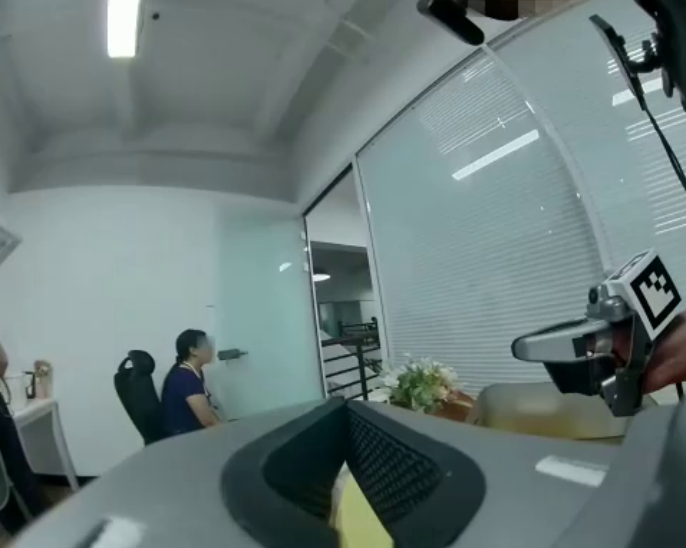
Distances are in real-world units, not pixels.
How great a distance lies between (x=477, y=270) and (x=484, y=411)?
64.5 centimetres

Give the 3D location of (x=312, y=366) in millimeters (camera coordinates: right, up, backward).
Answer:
(-312, -927, -2035)

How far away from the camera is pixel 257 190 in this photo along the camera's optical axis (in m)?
2.269

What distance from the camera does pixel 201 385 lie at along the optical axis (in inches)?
43.59

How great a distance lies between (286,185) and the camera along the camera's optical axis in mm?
2494

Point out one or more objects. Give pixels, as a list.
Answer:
- basket [558, 412]

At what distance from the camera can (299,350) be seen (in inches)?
79.19

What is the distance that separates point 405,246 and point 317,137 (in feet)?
5.809

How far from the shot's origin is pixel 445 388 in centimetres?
61.8

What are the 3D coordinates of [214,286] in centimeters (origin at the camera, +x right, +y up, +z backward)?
(-113.7, -9.2, -175.6)

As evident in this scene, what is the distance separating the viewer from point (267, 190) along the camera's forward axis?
7.660ft

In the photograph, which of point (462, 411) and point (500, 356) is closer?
point (462, 411)

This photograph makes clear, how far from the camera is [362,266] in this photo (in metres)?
4.392

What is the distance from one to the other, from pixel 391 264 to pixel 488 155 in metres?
0.792

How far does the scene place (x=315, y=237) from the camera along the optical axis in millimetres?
2697

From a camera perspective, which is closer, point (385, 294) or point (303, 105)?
point (385, 294)

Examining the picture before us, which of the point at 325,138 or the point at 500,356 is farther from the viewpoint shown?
the point at 325,138

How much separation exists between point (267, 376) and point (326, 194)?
1.842 meters
